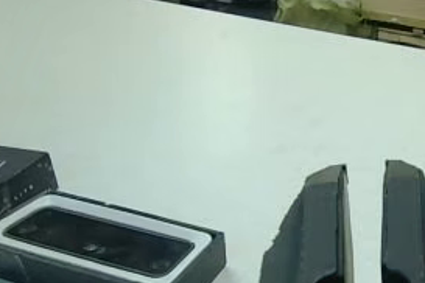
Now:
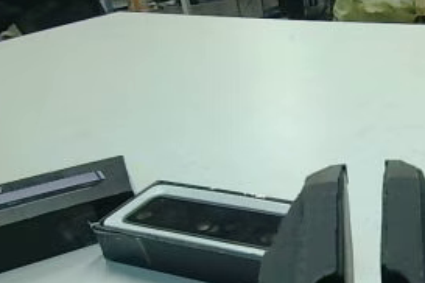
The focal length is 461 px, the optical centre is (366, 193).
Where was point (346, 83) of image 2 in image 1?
[271, 93]
